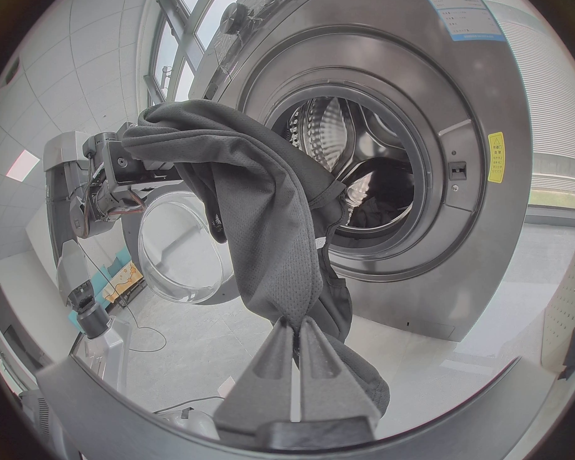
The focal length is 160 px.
distance the surface at [229, 355] and the surface at [374, 314]
Answer in a sentence.
A straight line from the surface at [229, 355] to the surface at [374, 314] would be 23.0 in long.
distance the surface at [394, 162] and the surface at [163, 195]
Answer in a sentence.
A straight line from the surface at [394, 162] to the surface at [163, 195] would be 24.7 in long.
distance the surface at [363, 236] and the surface at [247, 341]
Answer in a sentence.
A straight line from the surface at [363, 236] to the surface at [247, 341] would be 23.8 in long.
Is it more than 40 in from the camera to the surface at [374, 314]?
No
As seen in the photo, which lies farther from the camera: the surface at [229, 355] or the surface at [370, 135]? Answer in a sentence.
Of the surface at [229, 355] and the surface at [370, 135], the more distant from the viewpoint is the surface at [229, 355].
